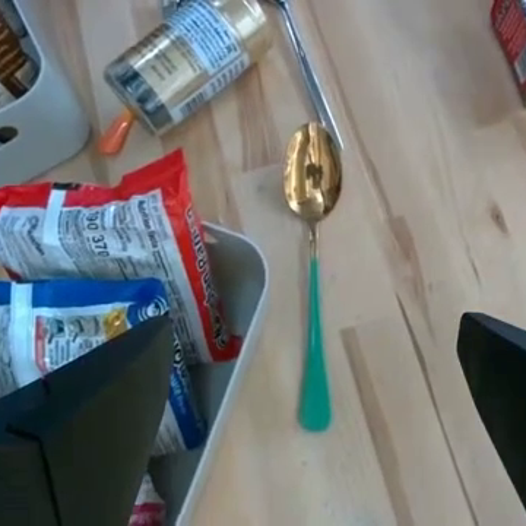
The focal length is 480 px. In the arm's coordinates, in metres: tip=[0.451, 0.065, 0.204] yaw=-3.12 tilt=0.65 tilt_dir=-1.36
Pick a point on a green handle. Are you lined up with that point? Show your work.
Green handle: at (314, 351)
Spot straight below the gripper: (343, 376)
Error right in the image ~ -0.018 m
Error up in the image ~ 0.015 m
Image right, in the arm's axes = (cos(yaw), sin(yaw)) = (cos(-3.12), sin(-3.12)) = (-1.000, -0.022)
Image up, in the arm's axes = (-sin(yaw), cos(yaw)) = (0.022, -1.000)
Move = error right * image right + error up * image up = -0.018 * (-1.000, -0.022) + 0.015 * (0.022, -1.000) = (0.018, -0.015) m
New position = tip + move = (0.451, 0.065) + (0.018, -0.015) = (0.469, 0.050) m
Length of the move = sqrt(0.018**2 + (-0.015)**2) = 0.023 m
Lined up (within 0.02 m)? 0.023 >= 0.02, so no
